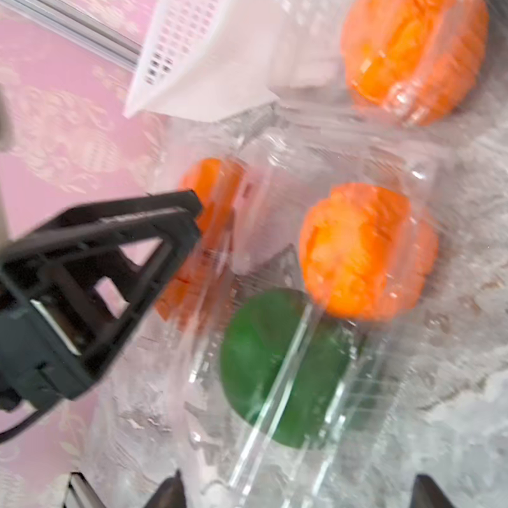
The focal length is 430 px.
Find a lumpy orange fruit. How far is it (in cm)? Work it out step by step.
Location: (368, 251)
Edges: (343, 317), (386, 189)
Span in pixels = √((386 - 343)² + (317 - 189)²) = 135 px
Actual span ≈ 5.7 cm
Depth = focal length · actual span / span in pixels = 430 · 5.7 / 135 = 18.2 cm
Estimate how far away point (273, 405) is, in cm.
18.8
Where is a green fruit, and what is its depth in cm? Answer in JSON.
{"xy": [266, 320], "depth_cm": 19.9}
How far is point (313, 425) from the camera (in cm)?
19.7
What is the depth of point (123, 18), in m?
0.811
